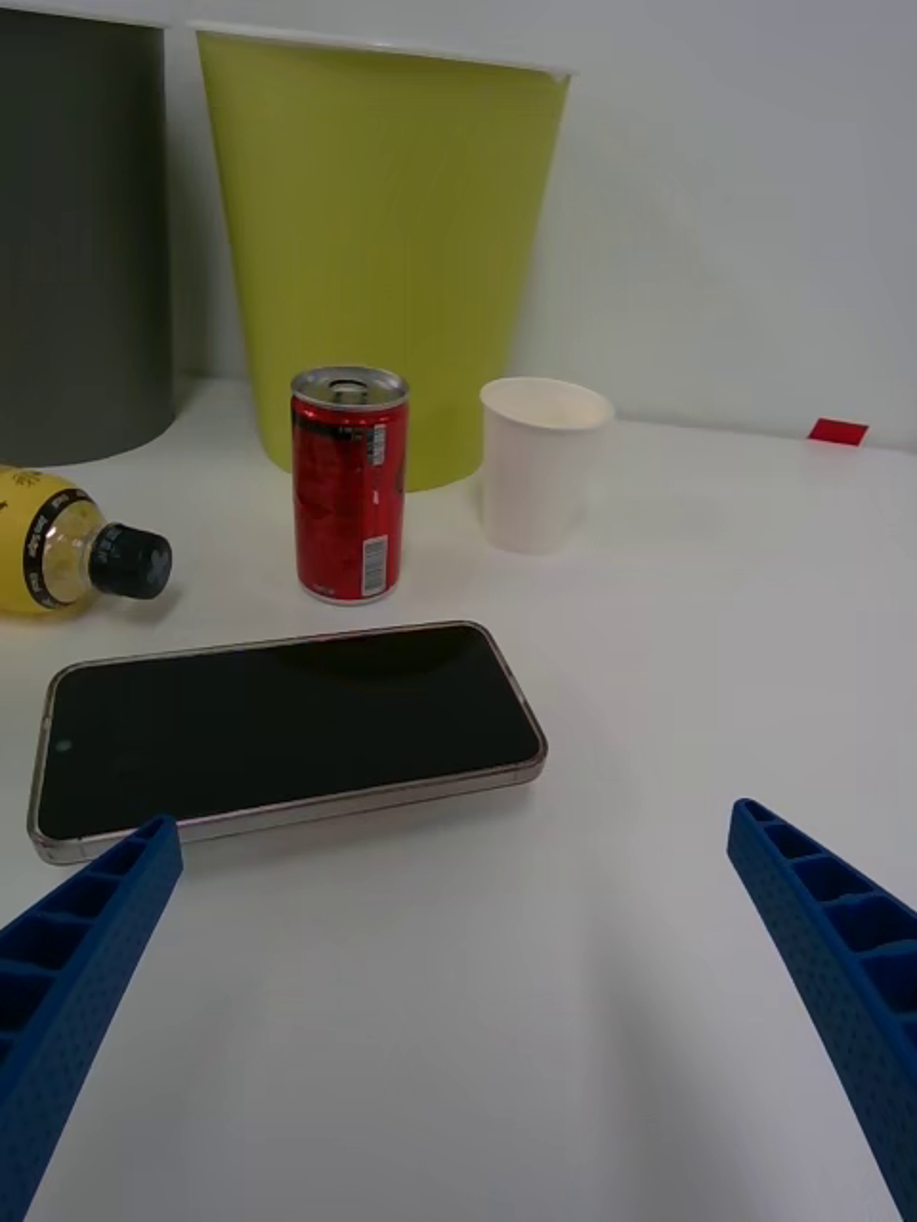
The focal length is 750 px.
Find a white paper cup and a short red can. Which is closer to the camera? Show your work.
White paper cup: pixel (541, 463), depth ≈ 38.7 cm
Short red can: pixel (348, 487), depth ≈ 33.4 cm
Compare the depths: 33.4 < 38.7
Answer: short red can
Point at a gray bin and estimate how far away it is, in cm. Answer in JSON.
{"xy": [79, 231], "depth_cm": 39.3}
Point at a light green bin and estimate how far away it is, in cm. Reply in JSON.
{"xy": [383, 251], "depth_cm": 38.0}
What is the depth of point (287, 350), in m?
0.427
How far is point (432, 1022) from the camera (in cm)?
21.7
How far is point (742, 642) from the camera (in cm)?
38.1
